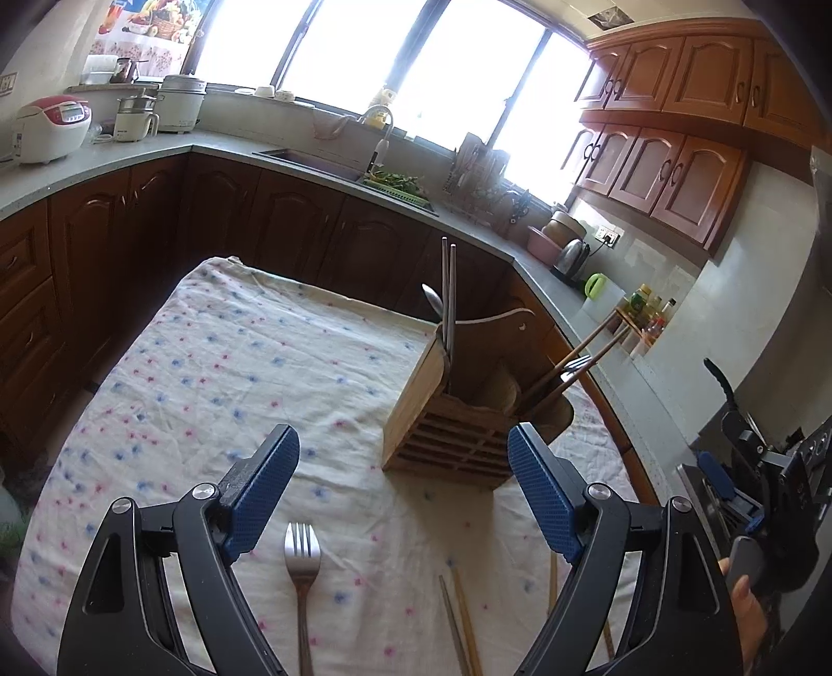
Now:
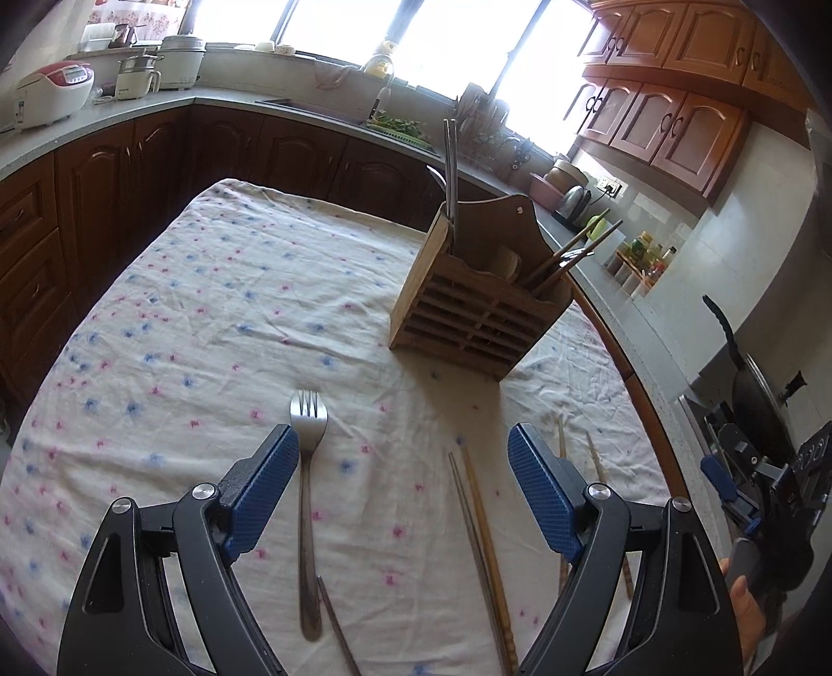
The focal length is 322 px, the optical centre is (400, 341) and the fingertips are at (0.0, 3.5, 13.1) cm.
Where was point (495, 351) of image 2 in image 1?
[490, 469]
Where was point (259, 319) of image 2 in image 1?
[248, 444]
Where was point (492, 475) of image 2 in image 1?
[481, 591]
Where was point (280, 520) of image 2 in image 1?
[280, 646]
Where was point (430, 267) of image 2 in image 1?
[425, 406]
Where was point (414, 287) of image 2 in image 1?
[407, 417]
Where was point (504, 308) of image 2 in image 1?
[500, 436]
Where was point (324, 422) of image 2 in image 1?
[318, 558]
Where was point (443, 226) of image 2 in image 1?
[439, 361]
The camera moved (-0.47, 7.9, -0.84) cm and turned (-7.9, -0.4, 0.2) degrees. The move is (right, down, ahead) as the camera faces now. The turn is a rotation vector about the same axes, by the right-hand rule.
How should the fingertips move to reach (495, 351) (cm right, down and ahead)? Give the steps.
In image 1: (490, 469)
Lens distortion: too large to triangulate
Estimated depth ≈ 33.0 cm
Right of the camera ≈ 10.0 cm
Down from the camera ≈ 1.0 cm
From the fingertips = (right, down, depth) − fingertips = (10.0, 1.0, 33.0) − (0.0, 3.5, 13.1) = (10.0, -2.5, 19.9) cm
Between the fingers? no
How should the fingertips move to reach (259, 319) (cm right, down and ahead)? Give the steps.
In image 1: (248, 444)
Lens distortion: too large to triangulate
Estimated depth ≈ 28.0 cm
Right of the camera ≈ -13.2 cm
Down from the camera ≈ -2.1 cm
From the fingertips = (right, down, depth) − fingertips = (-13.2, -2.1, 28.0) − (0.0, 3.5, 13.1) = (-13.2, -5.6, 14.9) cm
Between the fingers? no
